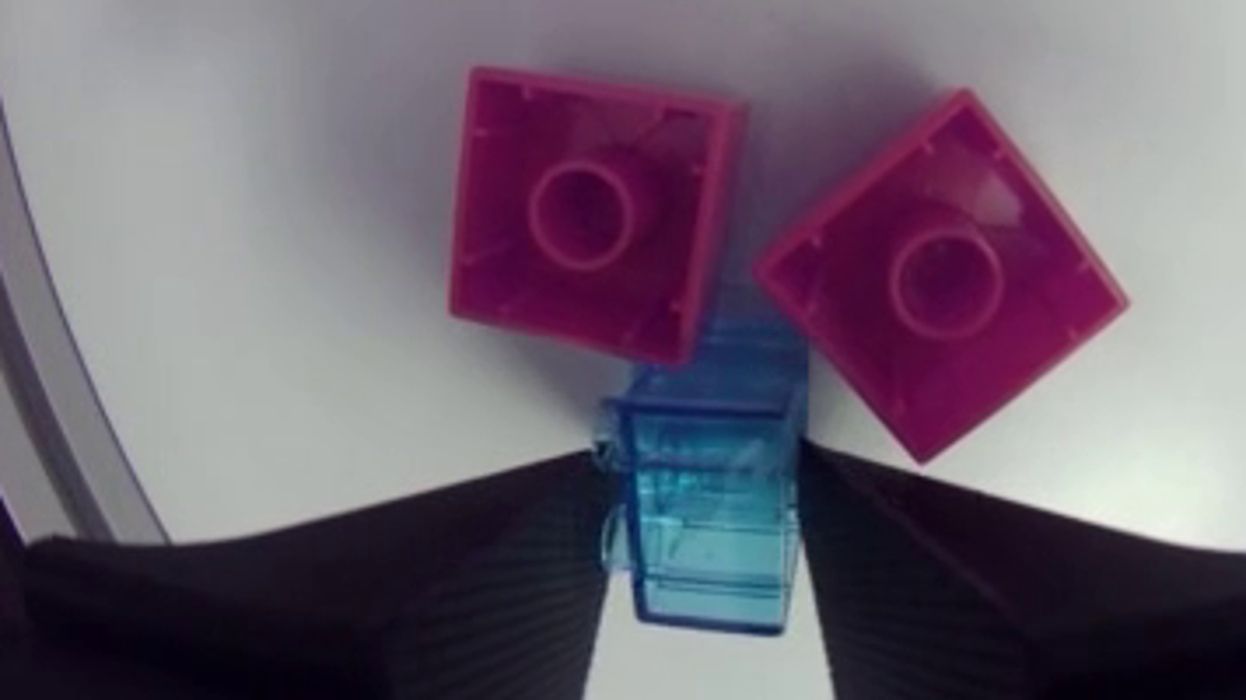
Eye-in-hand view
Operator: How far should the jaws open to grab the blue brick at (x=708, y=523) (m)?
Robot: 0.022 meters
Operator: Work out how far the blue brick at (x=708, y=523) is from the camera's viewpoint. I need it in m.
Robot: 0.089 meters
